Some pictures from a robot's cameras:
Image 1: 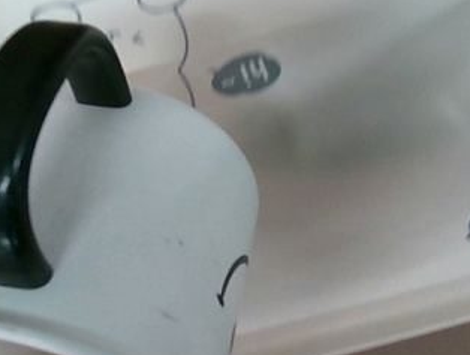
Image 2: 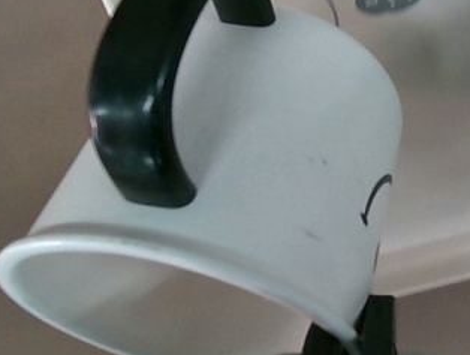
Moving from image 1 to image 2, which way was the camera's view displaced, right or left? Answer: left
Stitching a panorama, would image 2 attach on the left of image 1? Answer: yes
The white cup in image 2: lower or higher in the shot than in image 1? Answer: higher
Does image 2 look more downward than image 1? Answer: yes
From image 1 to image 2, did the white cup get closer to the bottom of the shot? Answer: no
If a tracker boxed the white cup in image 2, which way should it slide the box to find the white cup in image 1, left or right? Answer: left
